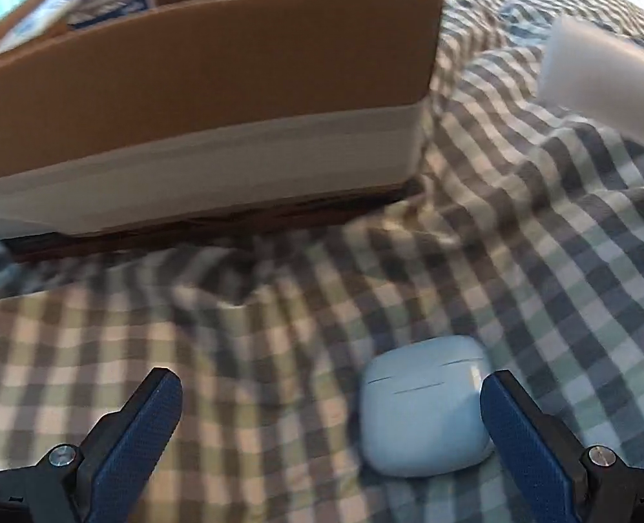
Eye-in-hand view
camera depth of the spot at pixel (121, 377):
0.12 m
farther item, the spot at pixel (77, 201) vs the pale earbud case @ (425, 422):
The spot at pixel (77, 201)
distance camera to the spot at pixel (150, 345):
0.14 m
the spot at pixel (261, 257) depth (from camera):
0.17 m
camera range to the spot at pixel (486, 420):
0.10 m
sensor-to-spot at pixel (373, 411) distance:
0.13 m
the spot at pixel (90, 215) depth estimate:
0.15 m
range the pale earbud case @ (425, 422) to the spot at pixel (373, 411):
0.02 m
